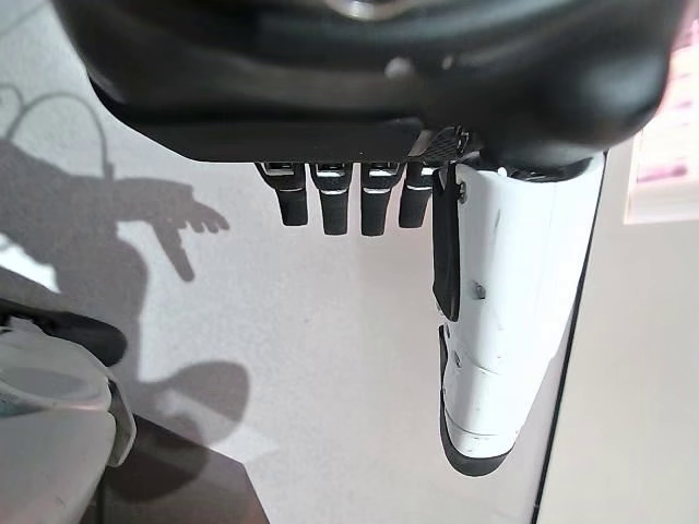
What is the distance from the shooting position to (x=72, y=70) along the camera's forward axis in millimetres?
509

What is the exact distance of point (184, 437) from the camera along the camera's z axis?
618 mm

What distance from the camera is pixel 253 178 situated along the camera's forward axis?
2.216ft

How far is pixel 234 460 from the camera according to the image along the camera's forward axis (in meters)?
0.68
